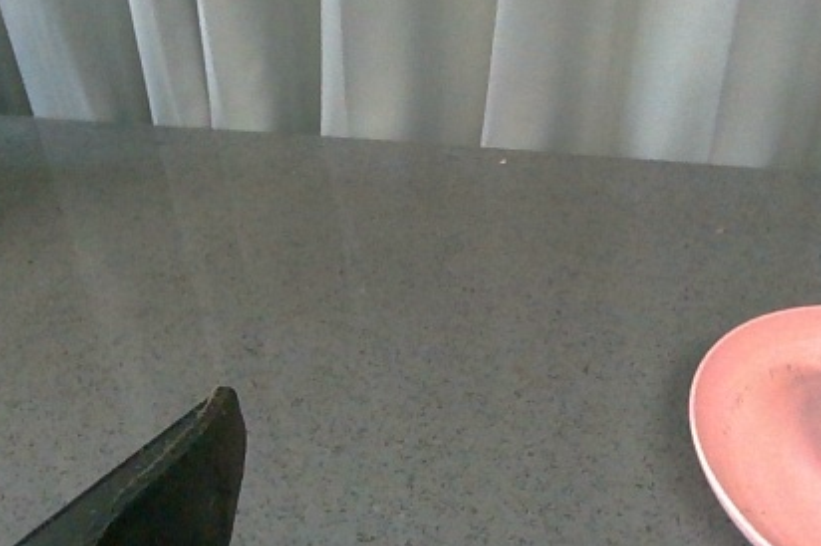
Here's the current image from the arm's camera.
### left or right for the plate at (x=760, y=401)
right

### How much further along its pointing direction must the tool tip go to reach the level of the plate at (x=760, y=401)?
26.8 cm

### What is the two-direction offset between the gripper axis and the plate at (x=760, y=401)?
14.8 cm right; 22.6 cm down

